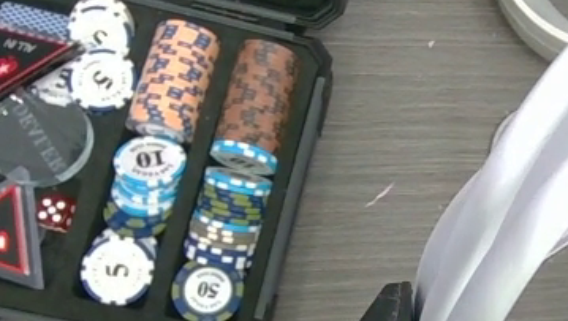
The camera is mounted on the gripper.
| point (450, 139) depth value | 48 cm |
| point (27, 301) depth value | 41 cm |
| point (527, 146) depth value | 9 cm |
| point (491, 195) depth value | 9 cm |
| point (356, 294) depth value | 45 cm |
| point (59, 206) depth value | 42 cm |
